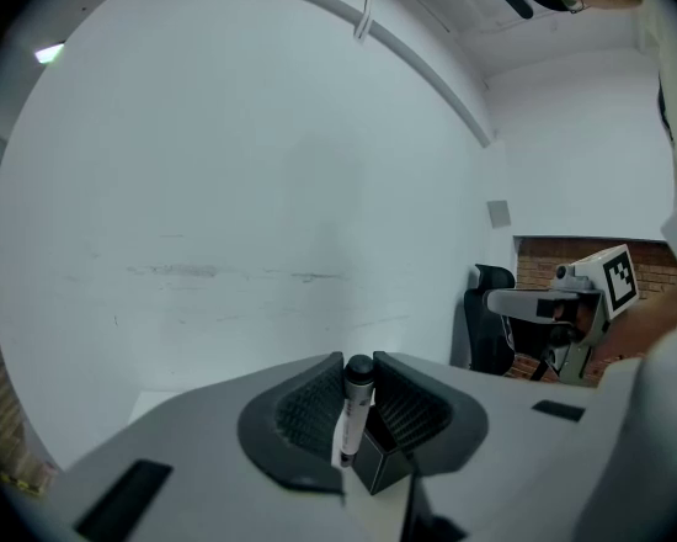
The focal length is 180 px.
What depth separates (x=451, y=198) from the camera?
0.78 metres

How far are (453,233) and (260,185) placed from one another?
0.85 m

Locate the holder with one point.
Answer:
(384, 465)

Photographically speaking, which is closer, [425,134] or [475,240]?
[425,134]

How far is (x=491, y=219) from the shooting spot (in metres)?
1.11

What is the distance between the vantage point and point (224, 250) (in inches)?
14.13

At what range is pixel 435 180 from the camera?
69.6 centimetres

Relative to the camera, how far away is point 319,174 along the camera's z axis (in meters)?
0.44

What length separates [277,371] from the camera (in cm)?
8.5

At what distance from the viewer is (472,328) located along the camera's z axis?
0.80 m

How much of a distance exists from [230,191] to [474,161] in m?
1.39

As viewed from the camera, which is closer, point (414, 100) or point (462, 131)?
point (414, 100)

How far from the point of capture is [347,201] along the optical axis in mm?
492

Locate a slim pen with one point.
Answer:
(352,409)

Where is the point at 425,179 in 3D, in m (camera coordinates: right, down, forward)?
(0.351, -0.378, 0.662)

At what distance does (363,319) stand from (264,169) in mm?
487

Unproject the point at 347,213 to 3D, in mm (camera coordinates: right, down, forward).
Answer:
(24, -158, 496)

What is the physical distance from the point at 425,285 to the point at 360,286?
0.33 m

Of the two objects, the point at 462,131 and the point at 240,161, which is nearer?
the point at 240,161
